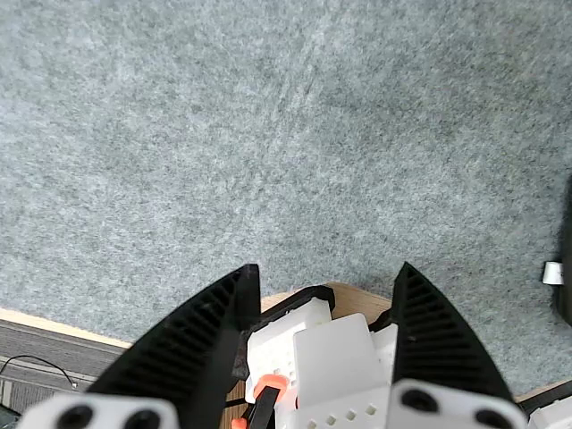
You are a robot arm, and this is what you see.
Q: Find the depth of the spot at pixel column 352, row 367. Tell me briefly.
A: The camera is 8.0 inches from the spot at pixel column 352, row 367.
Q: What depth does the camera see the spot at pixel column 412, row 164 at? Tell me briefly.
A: It's about 8.0 inches away.
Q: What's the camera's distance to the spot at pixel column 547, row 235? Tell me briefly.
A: The spot at pixel column 547, row 235 sits about 9.0 inches away.
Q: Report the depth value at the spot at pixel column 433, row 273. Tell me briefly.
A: About 9.4 inches from the camera.
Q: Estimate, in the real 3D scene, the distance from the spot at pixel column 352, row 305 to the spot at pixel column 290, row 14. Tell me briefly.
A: It's about 6.5 inches.
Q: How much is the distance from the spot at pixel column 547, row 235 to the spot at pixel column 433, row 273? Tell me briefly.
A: 2.6 inches
